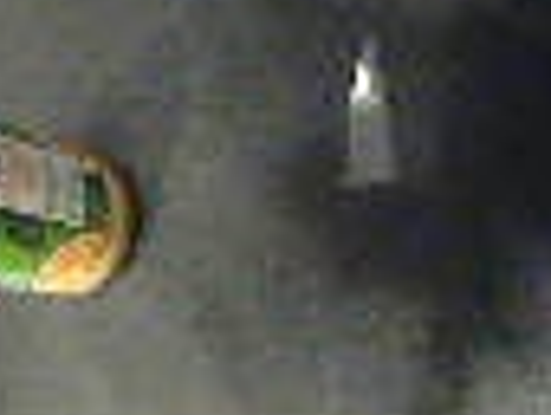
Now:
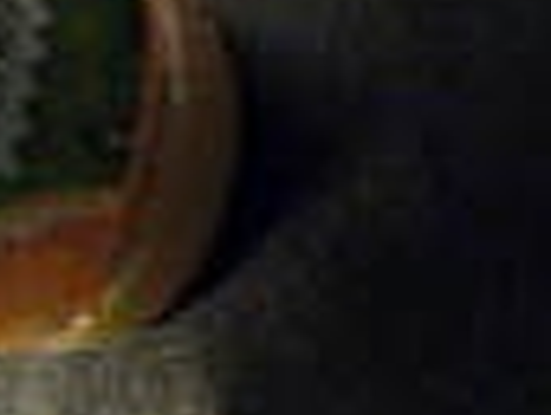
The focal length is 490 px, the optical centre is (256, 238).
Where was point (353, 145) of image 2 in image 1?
[148, 206]
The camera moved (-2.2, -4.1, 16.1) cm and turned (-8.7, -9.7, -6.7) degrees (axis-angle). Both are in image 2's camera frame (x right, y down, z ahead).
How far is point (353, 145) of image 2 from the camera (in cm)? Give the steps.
In image 1: (148, 206)
Lens distortion: small
Without the rotation = (148, 206) rotated by (8.7, 9.7, 6.7) degrees = (240, 124)
Parallax in x = 240 - 353 = -113 px
Pixels from centre = 240 - 256 = -16 px
Depth = (focal length * move right - pixels from centre * move ahead) / parallax = (490 * (-2.2) - (-16) * 16.1) / (-113) = (-1078 - (-257.6)) / (-113) = -820.4 / (-113) = 7.3 cm
